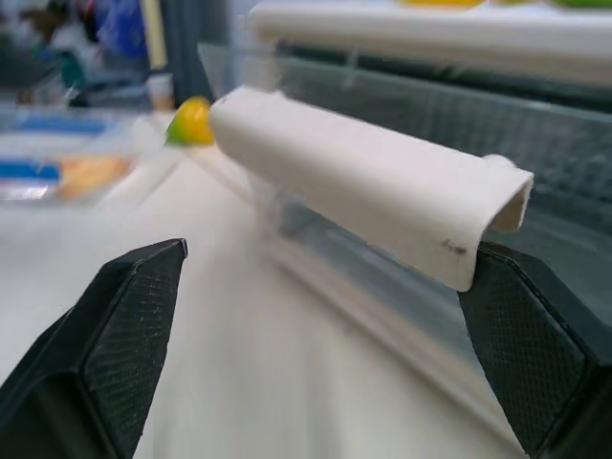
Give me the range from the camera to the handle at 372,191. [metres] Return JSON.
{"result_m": 0.11}

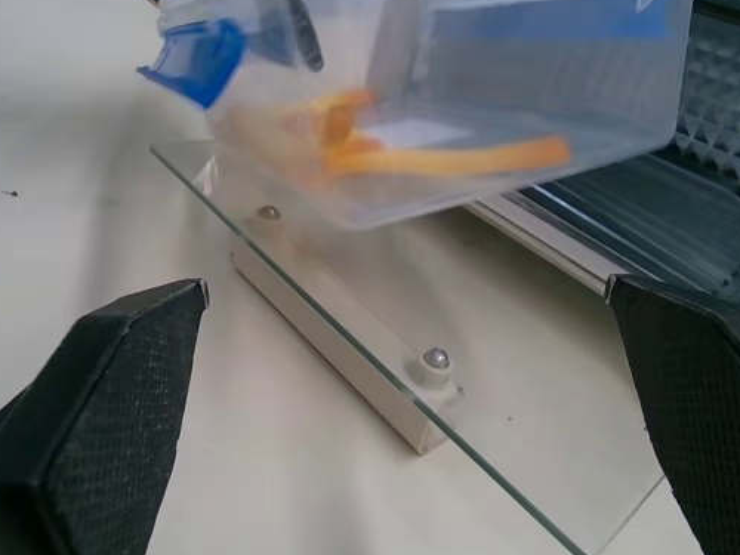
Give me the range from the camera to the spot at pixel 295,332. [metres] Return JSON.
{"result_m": 0.24}

